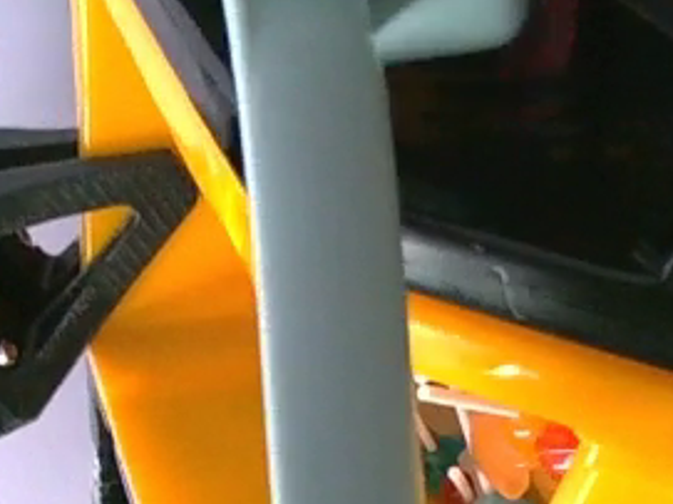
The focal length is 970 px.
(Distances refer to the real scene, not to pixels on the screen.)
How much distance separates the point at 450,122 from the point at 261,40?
1.75 inches

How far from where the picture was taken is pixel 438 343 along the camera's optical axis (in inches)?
4.09

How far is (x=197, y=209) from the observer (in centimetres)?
25.7

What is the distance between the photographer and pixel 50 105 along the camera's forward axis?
780mm

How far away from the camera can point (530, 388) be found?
4.08 inches

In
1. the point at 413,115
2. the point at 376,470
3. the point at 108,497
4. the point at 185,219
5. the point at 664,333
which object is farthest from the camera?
the point at 108,497

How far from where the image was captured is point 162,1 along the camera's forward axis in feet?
0.480

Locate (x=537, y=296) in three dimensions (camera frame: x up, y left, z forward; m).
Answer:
(-0.005, -0.021, 0.099)

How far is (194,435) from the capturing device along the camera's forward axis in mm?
237

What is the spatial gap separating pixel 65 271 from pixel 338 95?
0.194m

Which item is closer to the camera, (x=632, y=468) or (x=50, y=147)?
(x=632, y=468)

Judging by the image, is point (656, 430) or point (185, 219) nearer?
point (656, 430)

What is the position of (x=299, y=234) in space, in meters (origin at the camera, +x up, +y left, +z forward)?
(0.001, 0.003, 0.073)

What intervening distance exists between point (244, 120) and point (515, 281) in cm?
3.6

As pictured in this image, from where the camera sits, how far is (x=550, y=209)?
0.343 feet

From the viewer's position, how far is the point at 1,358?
246mm

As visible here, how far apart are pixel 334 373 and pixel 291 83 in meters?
0.024

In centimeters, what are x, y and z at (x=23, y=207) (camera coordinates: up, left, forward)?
(1.0, 7.3, 23.2)

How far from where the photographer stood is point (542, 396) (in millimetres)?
104

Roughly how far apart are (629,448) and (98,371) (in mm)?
176

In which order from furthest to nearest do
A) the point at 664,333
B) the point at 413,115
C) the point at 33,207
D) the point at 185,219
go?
1. the point at 185,219
2. the point at 33,207
3. the point at 413,115
4. the point at 664,333
